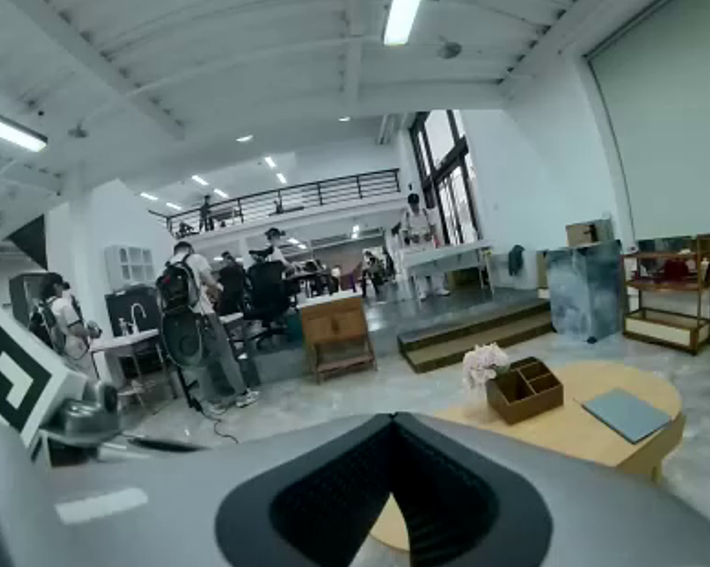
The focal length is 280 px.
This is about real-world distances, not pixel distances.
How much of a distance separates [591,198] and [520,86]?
150.2 centimetres

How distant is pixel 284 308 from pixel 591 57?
4.085 meters

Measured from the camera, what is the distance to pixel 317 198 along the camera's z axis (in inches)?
186.44

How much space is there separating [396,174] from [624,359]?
4371 mm

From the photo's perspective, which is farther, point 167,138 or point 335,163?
point 335,163

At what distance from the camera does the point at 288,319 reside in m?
3.157

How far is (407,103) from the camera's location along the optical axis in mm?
2528

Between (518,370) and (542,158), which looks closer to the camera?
(518,370)

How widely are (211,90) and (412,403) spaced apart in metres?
3.052

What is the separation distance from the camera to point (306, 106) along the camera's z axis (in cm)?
251.2

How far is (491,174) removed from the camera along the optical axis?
3.328 metres

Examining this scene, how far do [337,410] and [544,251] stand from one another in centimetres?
216.3

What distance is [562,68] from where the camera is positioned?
1.678m

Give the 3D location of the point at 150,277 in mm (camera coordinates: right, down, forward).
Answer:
(-3675, -104, 4507)

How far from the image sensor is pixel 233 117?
2.508m

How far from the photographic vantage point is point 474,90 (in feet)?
8.269

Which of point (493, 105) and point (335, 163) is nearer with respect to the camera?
point (493, 105)

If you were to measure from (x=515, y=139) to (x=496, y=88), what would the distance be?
643 mm

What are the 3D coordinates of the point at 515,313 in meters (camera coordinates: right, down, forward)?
(1.570, 0.306, 2.440)

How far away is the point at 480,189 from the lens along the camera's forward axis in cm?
369.3

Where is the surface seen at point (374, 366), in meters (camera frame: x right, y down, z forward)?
(0.167, 0.764, 2.475)

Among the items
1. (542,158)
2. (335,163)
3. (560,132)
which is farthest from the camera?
(335,163)

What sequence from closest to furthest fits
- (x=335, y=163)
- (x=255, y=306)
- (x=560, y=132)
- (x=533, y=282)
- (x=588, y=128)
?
(x=588, y=128), (x=560, y=132), (x=533, y=282), (x=255, y=306), (x=335, y=163)
